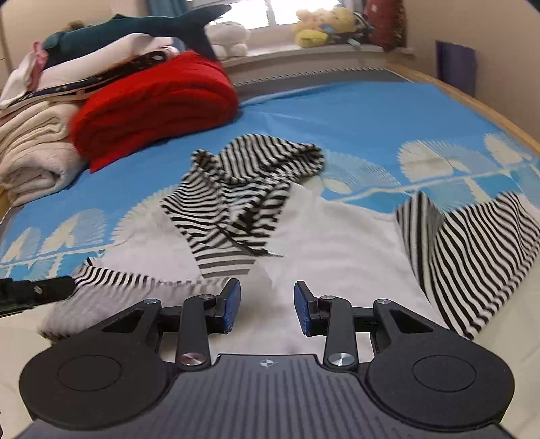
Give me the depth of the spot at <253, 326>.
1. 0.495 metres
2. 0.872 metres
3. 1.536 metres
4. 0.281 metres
4
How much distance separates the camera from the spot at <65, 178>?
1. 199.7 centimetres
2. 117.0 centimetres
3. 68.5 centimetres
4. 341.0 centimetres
3
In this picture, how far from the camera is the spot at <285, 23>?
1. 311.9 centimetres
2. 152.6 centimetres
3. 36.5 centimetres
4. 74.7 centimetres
2
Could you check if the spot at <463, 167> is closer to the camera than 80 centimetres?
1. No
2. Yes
2
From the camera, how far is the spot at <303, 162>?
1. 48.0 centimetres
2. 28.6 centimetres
1
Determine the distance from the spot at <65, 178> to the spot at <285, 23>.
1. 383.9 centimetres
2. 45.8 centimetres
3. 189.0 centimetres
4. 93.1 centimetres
3
